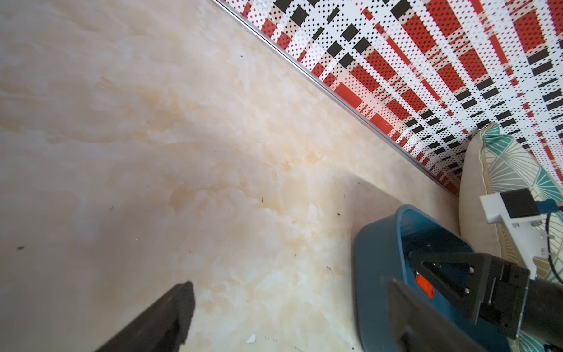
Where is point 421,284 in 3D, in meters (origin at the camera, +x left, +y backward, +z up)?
(-0.210, -0.306, -0.151)

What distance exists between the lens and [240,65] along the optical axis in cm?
25.6

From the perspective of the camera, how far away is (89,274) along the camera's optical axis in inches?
4.78

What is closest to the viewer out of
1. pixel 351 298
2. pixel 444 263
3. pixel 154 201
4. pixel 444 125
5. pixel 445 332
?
pixel 445 332

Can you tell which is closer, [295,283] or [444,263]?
[295,283]

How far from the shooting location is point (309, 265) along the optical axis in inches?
8.24

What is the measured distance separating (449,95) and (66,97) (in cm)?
55.8

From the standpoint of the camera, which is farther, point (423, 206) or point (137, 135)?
point (423, 206)

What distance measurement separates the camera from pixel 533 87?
1.212 feet

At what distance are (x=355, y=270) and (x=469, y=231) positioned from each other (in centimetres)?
35.4

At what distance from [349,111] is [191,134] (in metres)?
0.292

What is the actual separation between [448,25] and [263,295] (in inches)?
16.97

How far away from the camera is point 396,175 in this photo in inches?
15.86

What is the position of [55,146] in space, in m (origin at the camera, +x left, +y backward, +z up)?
(0.138, -0.133, 0.017)

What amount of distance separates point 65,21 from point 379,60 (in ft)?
1.330

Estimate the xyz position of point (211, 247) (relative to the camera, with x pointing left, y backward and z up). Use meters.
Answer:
(0.053, -0.164, -0.052)

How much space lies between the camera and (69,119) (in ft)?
0.464

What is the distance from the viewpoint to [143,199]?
0.149m

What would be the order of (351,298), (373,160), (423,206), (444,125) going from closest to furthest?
(351,298)
(373,160)
(423,206)
(444,125)

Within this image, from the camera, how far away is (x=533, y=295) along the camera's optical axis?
198 millimetres

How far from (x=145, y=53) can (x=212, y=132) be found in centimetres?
8.4

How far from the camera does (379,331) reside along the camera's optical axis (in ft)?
0.621

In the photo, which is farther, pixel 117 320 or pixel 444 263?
pixel 444 263
